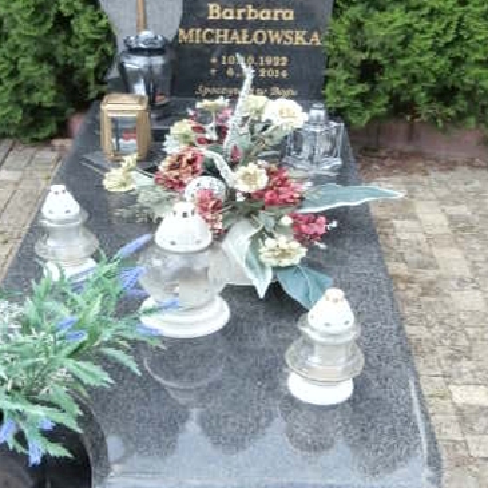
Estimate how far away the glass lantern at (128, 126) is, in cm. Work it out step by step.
Edges: (120, 93), (120, 160)
Actual size: about 23.4 cm
Apparent size = 160 - 93 = 67 px
Focal length: about 590 px
Distance from the camera = focal length * actual size / apparent size = 590 * 23.4 / 67 = 206.1 cm
